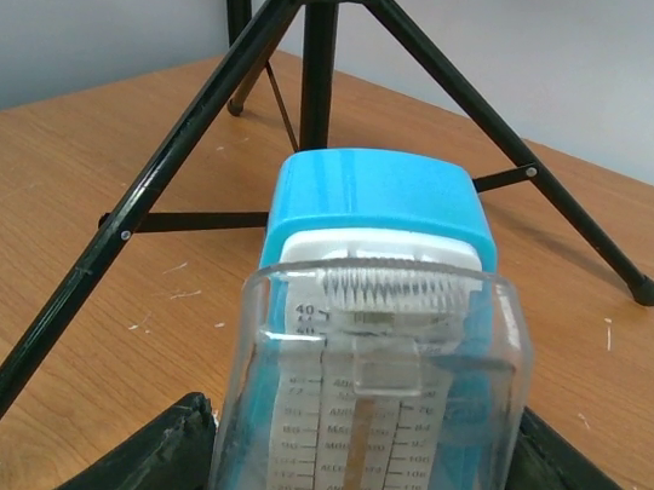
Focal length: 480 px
- closest to lens, point (629, 157) or point (61, 288): point (61, 288)
- depth to point (491, 408) (mm): 67
- point (366, 422) depth (mm): 67
- estimated depth of point (494, 414) (mm): 68
- point (298, 1) camera range (mm): 237
- Euclidean point (514, 398)–point (494, 414) (mm): 4
